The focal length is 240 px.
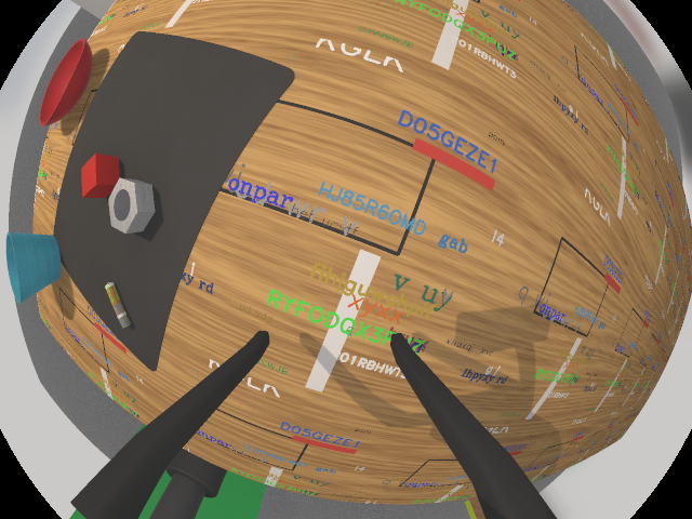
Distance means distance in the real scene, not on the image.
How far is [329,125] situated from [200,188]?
0.097 meters

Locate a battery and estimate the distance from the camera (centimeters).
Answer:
(117, 304), 14.8 centimeters

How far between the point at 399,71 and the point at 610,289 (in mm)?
323

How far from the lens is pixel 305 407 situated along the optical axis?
0.171 m

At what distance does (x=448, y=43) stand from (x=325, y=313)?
0.225m

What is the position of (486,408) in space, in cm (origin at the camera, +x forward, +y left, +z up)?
(17.6, -13.8, -14.7)

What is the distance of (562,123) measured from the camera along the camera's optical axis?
12.8 cm

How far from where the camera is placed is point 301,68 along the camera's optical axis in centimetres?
12.6

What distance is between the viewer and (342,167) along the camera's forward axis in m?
0.139

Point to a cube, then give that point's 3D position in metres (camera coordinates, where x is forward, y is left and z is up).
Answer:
(100, 175), at (0.112, 0.200, 0.068)

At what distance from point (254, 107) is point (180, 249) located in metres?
0.114

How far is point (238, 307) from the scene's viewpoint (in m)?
0.155

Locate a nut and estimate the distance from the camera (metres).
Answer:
(137, 209), 0.122 metres

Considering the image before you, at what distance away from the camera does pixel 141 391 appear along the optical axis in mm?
177

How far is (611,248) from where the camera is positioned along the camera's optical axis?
14.8 centimetres

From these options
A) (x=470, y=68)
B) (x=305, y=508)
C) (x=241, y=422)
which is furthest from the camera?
(x=305, y=508)

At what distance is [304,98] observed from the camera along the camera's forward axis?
13.1 centimetres

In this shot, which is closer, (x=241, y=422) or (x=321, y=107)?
(x=321, y=107)

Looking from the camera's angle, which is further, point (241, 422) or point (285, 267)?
point (241, 422)

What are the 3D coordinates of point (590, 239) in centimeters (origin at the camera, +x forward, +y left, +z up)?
(14.6, -24.0, 2.0)
